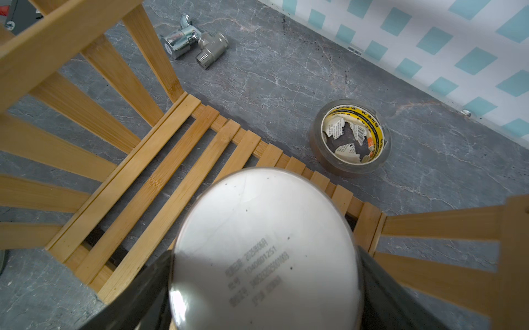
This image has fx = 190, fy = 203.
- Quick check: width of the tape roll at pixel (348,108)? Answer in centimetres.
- about 10.3 cm
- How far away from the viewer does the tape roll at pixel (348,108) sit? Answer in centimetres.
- about 25.8 cm
